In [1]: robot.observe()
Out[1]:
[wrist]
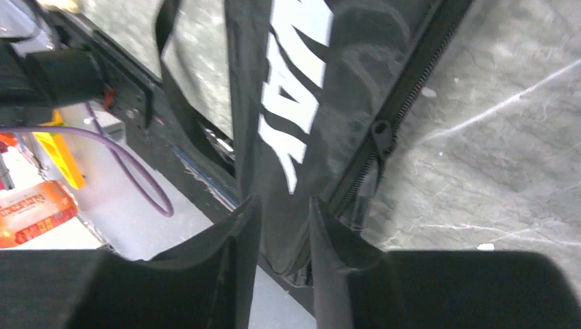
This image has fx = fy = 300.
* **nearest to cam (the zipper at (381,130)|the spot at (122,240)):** The zipper at (381,130)
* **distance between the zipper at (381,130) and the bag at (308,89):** 0.051 m
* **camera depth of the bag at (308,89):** 0.182 m
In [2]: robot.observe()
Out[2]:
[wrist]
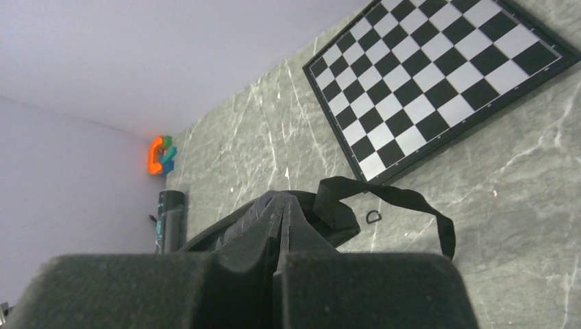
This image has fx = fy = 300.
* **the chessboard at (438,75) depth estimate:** 0.445 m
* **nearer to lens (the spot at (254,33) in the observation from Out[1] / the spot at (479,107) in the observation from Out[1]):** The spot at (479,107) in the observation from Out[1]
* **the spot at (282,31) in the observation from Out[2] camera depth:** 0.642 m
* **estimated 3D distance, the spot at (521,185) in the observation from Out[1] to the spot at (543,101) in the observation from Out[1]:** 0.047 m
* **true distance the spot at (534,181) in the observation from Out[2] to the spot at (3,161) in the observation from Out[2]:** 1.042 m
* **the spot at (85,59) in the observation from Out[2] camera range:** 0.658 m
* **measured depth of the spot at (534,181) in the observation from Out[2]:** 0.359 m
